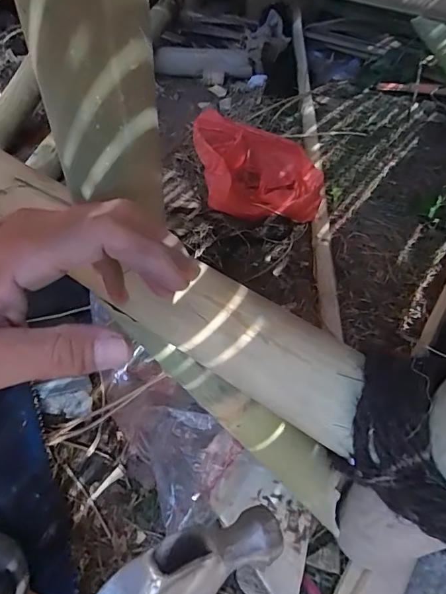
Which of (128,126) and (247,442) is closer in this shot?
(128,126)

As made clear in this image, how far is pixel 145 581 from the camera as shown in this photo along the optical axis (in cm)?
18.3

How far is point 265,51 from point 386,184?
0.55 metres

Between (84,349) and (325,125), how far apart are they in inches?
33.34

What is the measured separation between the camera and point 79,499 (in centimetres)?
48.3

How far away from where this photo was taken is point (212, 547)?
0.20m

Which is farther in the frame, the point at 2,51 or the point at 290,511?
the point at 2,51

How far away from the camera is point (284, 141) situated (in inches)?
27.83

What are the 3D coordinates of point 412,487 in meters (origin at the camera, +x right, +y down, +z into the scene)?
(0.098, 0.097, 0.239)

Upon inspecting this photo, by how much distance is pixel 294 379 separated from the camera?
0.882ft

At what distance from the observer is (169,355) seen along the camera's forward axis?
0.36 metres

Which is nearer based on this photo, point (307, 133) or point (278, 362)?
point (278, 362)

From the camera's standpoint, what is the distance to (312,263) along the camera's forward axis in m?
0.65

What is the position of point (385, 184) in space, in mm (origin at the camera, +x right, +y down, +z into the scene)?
(295, -209, 767)

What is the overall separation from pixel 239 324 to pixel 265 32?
3.510 ft

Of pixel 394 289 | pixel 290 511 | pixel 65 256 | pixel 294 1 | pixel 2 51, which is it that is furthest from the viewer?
pixel 294 1

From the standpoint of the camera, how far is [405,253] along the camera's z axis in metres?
0.66

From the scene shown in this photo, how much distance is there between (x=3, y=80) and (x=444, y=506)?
1303 mm

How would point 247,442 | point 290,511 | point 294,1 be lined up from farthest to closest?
point 294,1
point 290,511
point 247,442

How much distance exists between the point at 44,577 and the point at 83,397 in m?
0.18

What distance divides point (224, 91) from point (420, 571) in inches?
39.15

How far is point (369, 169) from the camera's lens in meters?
0.80

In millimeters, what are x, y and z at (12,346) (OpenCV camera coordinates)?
(-94, 21, 192)
